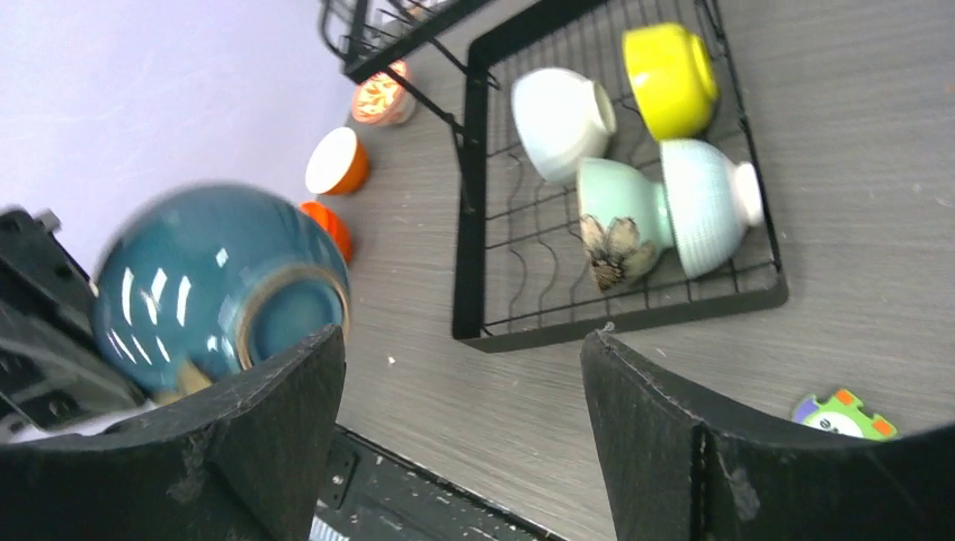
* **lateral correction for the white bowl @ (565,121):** 9cm to the right
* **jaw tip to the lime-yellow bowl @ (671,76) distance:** 34cm
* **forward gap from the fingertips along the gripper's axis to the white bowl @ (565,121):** 30cm
